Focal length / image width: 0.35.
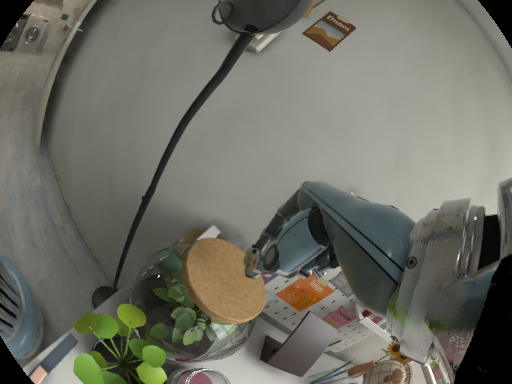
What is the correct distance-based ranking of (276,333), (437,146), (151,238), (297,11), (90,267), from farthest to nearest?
1. (90,267)
2. (151,238)
3. (276,333)
4. (437,146)
5. (297,11)

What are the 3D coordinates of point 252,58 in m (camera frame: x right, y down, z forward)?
(-0.009, -0.338, 0.359)

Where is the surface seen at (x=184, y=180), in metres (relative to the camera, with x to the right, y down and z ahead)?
(-0.199, -0.032, 0.465)

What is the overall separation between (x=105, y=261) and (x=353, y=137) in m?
1.266

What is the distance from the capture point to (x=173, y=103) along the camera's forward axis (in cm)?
42.7

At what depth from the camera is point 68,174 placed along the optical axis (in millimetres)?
674

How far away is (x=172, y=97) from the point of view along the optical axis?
1.392ft

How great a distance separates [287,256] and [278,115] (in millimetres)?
347

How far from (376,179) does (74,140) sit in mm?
1381

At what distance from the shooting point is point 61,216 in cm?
67.6

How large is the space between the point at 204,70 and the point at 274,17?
344mm

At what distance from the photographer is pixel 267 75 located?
14.27 inches

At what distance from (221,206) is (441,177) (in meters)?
0.640

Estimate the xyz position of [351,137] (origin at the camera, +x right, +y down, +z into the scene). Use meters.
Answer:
(0.219, -0.125, 0.352)

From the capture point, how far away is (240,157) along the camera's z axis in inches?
16.46

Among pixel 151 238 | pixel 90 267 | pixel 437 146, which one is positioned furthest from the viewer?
pixel 90 267

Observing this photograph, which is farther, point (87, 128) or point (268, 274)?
point (87, 128)

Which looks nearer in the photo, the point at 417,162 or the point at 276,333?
the point at 417,162

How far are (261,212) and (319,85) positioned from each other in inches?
13.40

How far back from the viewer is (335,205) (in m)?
0.090

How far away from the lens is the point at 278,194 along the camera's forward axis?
0.416 metres

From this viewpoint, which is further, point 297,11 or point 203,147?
point 203,147

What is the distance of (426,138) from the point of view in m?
0.297
